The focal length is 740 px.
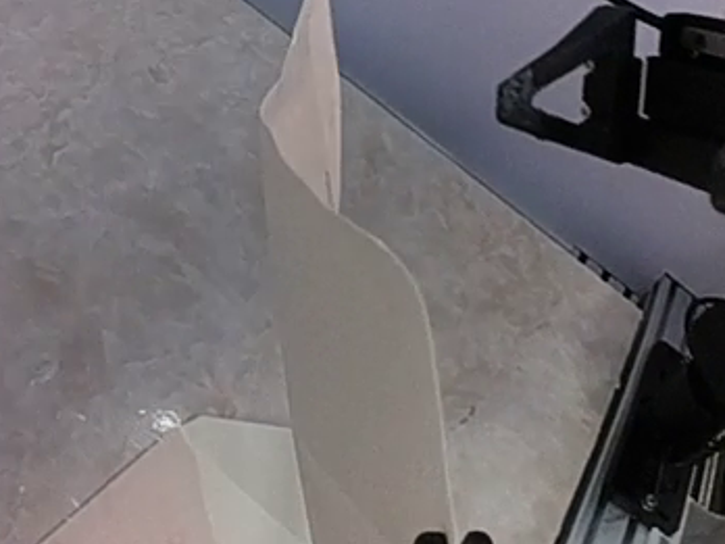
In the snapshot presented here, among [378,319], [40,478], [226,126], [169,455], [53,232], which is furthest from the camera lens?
[226,126]

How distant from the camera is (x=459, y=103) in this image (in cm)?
75.0

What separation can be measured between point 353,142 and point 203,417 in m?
0.319

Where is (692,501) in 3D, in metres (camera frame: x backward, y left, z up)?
(-0.532, -0.259, -0.190)

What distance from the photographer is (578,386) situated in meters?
0.570

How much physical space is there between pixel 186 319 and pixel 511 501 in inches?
9.58

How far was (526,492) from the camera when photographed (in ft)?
1.584

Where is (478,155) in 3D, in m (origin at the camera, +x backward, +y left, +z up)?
(-0.768, -0.122, 0.123)

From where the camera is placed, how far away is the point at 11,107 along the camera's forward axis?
504mm

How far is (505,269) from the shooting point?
632 mm

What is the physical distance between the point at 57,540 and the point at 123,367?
11.6cm

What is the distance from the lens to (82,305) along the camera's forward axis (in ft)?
1.421

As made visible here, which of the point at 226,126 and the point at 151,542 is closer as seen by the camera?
the point at 151,542

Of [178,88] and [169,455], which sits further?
[178,88]

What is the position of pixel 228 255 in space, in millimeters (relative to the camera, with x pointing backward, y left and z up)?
(-510, 94, 11)

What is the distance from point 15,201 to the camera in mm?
456

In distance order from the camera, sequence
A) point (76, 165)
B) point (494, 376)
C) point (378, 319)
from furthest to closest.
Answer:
point (494, 376) > point (76, 165) > point (378, 319)

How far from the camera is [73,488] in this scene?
36.1 cm

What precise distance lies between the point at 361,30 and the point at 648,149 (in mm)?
546

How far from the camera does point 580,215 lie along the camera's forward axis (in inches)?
29.30

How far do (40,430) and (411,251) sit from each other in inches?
12.89

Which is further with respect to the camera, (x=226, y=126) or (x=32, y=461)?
(x=226, y=126)

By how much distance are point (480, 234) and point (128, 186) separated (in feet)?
1.009
